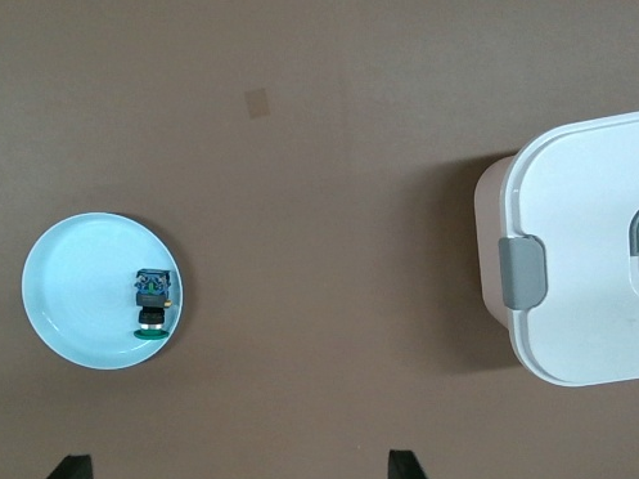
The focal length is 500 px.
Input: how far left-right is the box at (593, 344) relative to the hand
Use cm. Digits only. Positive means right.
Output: 29.7
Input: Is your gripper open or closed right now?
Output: It looks open.
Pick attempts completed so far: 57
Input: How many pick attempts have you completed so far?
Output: I have completed 57 pick attempts so far.
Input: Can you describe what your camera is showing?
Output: A small toy figure with a green base lies on a light blue plate at the left, and a white lidded container with a grey latch sits at the right on a brown surface, with two dark gripper tips at the bottom edge.
